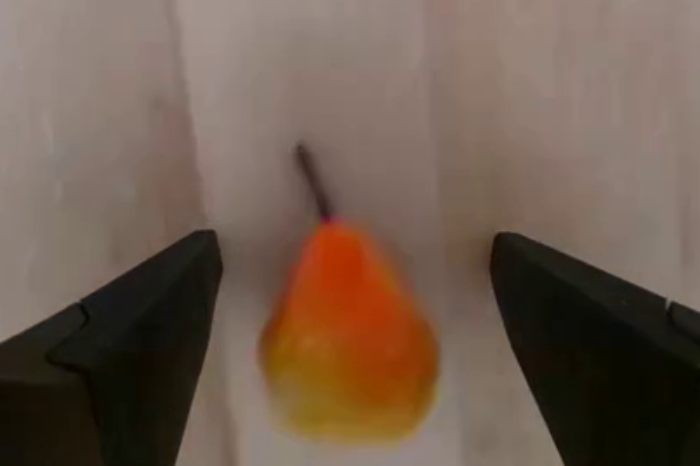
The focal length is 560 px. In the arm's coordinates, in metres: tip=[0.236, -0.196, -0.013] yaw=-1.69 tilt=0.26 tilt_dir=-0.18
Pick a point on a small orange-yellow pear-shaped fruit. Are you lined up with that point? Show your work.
Small orange-yellow pear-shaped fruit: pixel (346, 343)
Spot straight below the gripper: (358, 264)
Gap right in the picture ≈ -0.004 m
Gap up in the picture ≈ -0.010 m
Picture right, in the arm's axes = (cos(yaw), sin(yaw)) = (cos(-1.69), sin(-1.69)) = (-0.119, -0.993)
Picture up, in the arm's axes = (-sin(yaw), cos(yaw)) = (0.993, -0.119)
Move = gap right * picture right + gap up * picture up = -0.004 * (-0.119, -0.993) + (-0.010) * (0.993, -0.119) = (-0.009, 0.005) m
Target = tip + move = (0.236, -0.196) + (-0.009, 0.005) = (0.227, -0.191) m
Length of the move = sqrt((-0.009)^2 + 0.005^2) = 0.010 m
Lined up (within 0.02 m)? 0.010 < 0.02, so yes
